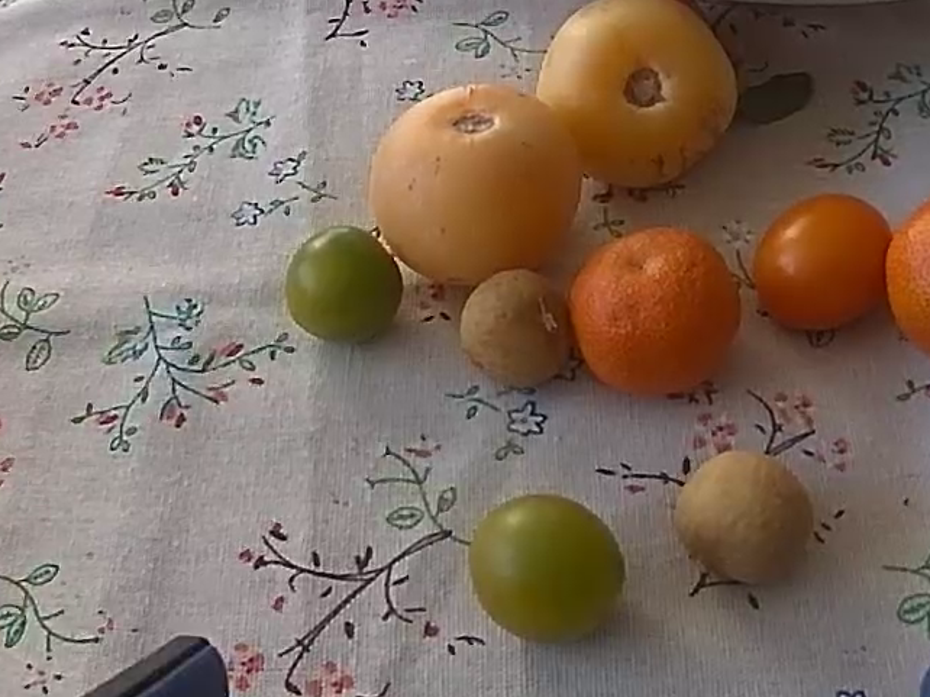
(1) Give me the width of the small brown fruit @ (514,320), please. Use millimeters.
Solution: 24 mm wide.
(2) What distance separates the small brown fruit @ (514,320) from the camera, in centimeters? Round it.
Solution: Depth: 24 cm.
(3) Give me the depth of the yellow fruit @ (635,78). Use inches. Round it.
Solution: 10 in.
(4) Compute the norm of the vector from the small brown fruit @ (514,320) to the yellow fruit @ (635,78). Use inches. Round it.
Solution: Just about 3 in.
